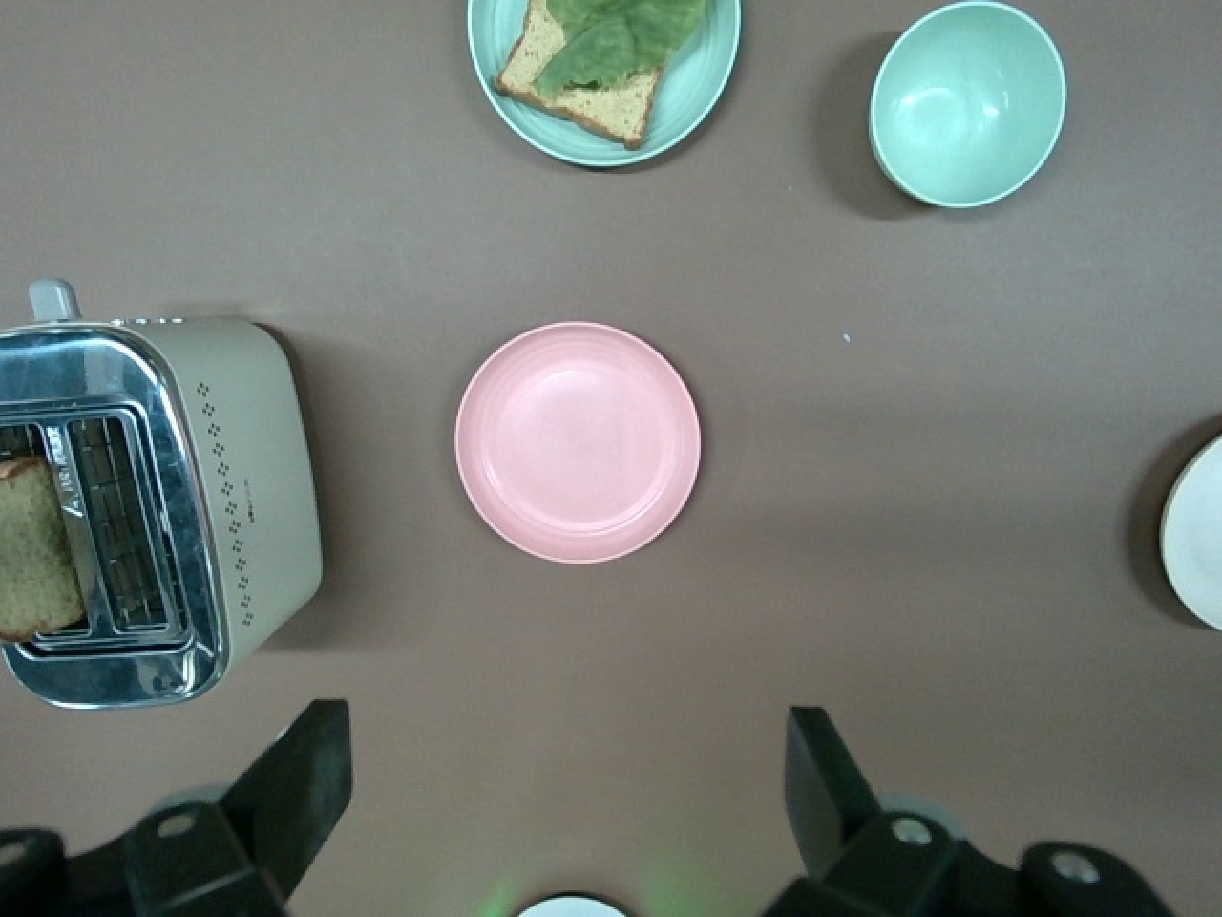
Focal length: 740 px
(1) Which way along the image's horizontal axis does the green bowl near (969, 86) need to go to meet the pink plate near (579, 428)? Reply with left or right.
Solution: left
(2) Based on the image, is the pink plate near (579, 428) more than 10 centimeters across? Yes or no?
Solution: Yes
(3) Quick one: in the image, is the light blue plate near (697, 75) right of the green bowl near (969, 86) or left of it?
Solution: left
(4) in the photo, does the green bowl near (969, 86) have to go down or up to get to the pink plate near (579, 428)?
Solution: down
